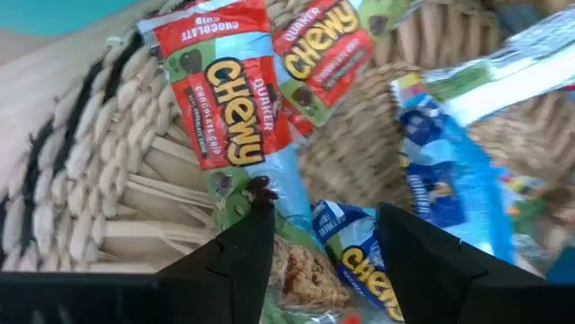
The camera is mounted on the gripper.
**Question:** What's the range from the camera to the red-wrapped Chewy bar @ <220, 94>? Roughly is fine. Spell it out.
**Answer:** Nine centimetres.

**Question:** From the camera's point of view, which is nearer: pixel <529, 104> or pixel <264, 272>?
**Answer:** Pixel <264, 272>.

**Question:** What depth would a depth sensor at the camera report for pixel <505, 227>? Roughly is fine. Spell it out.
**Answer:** Twelve centimetres.

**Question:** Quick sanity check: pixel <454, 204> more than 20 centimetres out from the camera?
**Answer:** No.

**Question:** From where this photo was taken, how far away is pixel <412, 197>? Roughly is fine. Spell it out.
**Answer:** Eleven centimetres.

